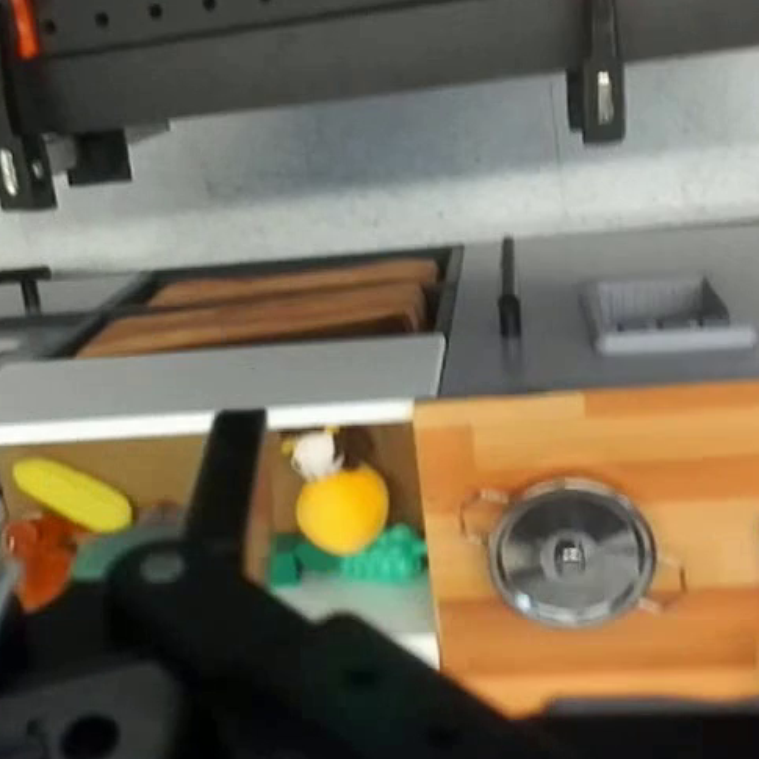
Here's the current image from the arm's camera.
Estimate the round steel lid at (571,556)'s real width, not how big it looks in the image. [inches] 3.9 in
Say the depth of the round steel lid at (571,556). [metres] 0.715 m
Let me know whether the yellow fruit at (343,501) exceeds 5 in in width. no
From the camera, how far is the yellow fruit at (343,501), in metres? 0.771 m
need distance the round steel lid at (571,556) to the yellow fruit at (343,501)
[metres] 0.158 m
